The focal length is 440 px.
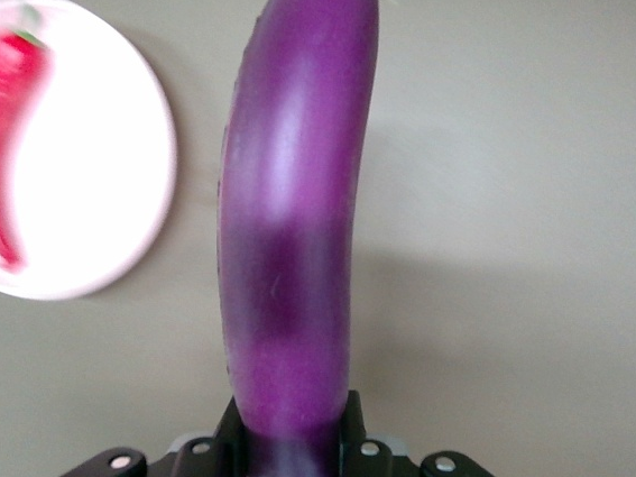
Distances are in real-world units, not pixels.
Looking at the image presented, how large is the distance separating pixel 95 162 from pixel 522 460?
13.90 inches

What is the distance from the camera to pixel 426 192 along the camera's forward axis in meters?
0.278

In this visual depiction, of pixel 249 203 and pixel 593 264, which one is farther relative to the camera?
pixel 593 264

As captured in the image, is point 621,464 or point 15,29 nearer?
point 621,464

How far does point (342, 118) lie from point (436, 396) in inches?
9.66

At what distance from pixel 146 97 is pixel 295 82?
235mm

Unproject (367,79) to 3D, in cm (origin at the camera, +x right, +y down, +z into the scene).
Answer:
(1.1, -3.4, 9.4)

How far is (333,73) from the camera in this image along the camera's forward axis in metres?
0.089

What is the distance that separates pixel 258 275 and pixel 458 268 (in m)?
0.208

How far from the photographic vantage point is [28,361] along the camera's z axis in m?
0.325

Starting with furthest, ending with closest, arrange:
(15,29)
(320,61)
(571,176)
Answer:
1. (15,29)
2. (571,176)
3. (320,61)

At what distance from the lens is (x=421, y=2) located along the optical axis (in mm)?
274

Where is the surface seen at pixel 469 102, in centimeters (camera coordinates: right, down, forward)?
(9.5, -8.5, 27.2)

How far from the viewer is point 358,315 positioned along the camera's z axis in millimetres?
289

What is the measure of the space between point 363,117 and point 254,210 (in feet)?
0.103

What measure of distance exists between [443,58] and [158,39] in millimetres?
190

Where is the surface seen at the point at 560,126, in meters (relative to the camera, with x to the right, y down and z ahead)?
(0.149, -0.069, 0.265)

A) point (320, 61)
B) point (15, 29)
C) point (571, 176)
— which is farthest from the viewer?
point (15, 29)

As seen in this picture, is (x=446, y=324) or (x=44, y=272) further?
(x=44, y=272)

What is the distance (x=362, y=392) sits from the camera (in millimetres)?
292

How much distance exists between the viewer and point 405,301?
0.284 m

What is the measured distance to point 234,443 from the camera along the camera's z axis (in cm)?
12.5

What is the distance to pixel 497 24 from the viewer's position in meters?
0.267
